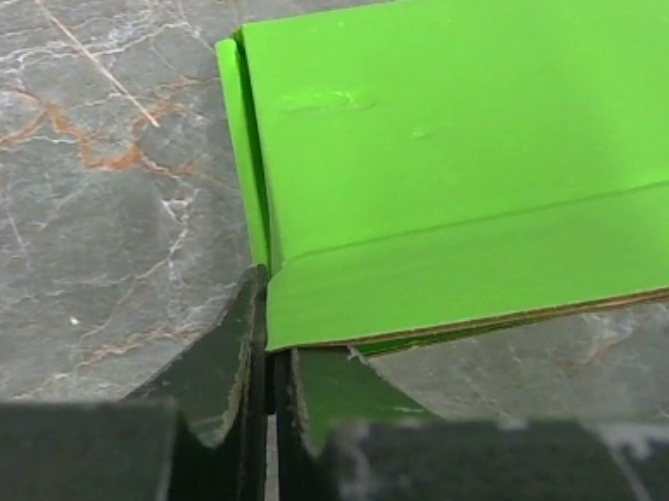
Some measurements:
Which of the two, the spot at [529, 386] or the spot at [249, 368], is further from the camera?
The spot at [529, 386] is deeper.
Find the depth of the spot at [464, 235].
Looks like 116 mm.
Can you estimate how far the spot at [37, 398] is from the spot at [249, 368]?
Around 94 mm.
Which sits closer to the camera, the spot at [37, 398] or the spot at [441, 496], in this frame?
Pretty sure it's the spot at [441, 496].
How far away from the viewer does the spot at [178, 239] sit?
It's about 177 mm away.
